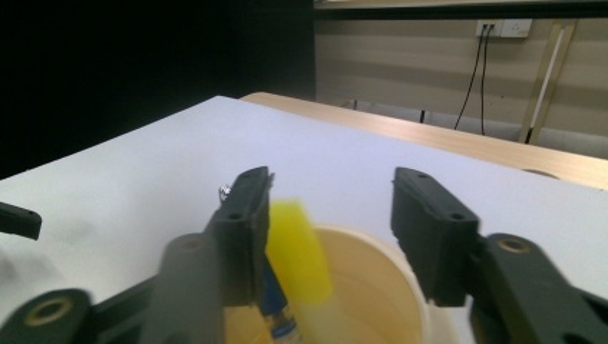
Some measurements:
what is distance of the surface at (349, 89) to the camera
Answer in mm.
1743 mm
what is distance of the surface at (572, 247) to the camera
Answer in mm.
230 mm
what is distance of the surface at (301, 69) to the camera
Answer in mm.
1367 mm
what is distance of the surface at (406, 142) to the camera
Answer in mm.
390 mm
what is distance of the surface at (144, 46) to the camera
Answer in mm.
845 mm
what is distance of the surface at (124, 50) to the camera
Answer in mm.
810 mm
